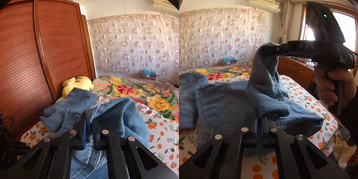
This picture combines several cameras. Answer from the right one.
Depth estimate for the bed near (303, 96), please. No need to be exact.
About 16 inches.

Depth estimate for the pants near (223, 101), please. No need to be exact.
About 8 inches.

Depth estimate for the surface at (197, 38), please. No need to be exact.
About 42 inches.

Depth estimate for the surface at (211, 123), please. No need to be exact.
About 6 inches.

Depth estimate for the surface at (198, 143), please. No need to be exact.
About 4 inches.

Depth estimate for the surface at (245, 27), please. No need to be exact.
About 61 inches.

